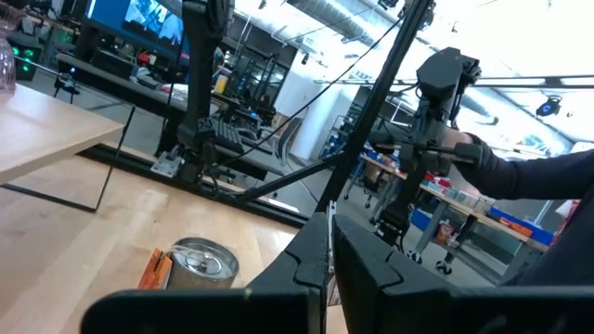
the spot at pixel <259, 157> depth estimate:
124 centimeters
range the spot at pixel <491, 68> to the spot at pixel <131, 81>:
429 centimeters
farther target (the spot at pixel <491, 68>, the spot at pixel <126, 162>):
The spot at pixel <491, 68>
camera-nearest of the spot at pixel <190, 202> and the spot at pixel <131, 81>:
The spot at pixel <190, 202>
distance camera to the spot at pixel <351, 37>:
448 centimeters
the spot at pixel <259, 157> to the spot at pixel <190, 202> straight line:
60 centimeters
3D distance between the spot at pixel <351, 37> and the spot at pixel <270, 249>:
450 centimeters
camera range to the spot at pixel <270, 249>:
62 centimeters
